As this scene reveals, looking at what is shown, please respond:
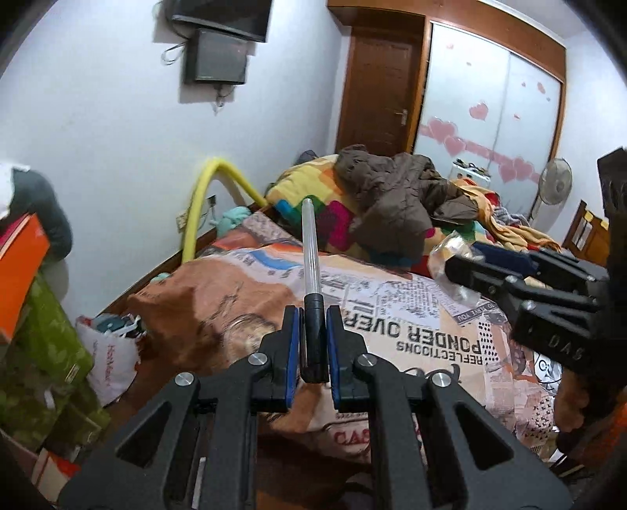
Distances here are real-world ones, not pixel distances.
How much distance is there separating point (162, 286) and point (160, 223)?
2.470ft

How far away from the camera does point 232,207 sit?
1.54m

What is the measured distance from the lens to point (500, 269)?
0.357 feet

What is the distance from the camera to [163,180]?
942 mm

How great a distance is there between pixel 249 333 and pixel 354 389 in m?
0.36

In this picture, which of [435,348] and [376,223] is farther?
[376,223]

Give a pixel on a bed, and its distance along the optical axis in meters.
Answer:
(412, 326), 0.465 meters

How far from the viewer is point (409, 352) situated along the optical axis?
0.41m

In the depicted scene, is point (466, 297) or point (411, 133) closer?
point (466, 297)

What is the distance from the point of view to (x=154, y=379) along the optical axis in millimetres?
667

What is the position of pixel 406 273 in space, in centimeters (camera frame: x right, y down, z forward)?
(24.9, 5.5, 61.1)

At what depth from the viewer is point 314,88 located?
6.544 feet

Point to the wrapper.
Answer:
[447,255]

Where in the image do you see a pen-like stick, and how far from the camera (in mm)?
(312, 251), 152 mm

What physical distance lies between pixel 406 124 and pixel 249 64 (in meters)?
1.97

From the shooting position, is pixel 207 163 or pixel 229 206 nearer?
pixel 207 163

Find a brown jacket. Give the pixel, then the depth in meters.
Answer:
(396, 204), 0.589 meters

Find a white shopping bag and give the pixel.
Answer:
(112, 361)

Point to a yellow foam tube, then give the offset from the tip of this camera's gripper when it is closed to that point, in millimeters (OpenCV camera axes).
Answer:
[194,205], offset (-619, -279, 994)

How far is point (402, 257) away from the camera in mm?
685

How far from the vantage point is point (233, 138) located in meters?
1.30

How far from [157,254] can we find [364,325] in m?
1.08

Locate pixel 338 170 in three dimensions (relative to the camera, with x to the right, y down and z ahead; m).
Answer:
(0.094, -0.315, 0.881)
